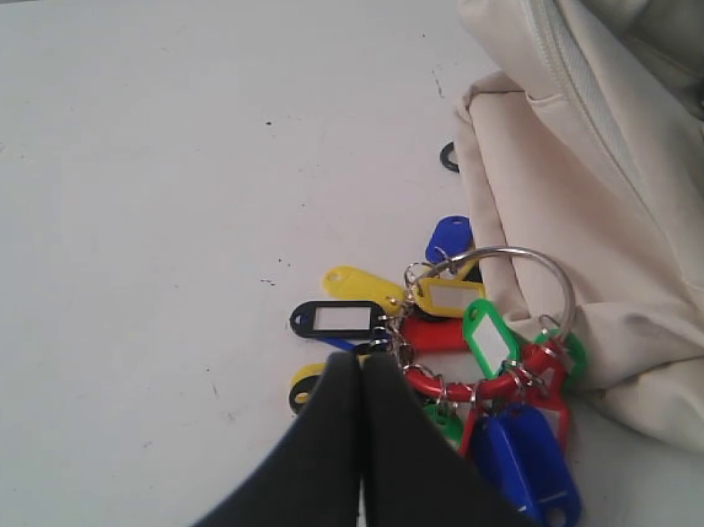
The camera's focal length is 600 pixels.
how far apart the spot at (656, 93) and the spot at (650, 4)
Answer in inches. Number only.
1.3
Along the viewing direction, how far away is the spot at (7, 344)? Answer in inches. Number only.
12.1
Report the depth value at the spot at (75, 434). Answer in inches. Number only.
10.6
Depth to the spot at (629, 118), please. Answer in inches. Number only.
8.0
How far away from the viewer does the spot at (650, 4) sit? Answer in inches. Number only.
8.3
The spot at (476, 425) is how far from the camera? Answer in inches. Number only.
9.6
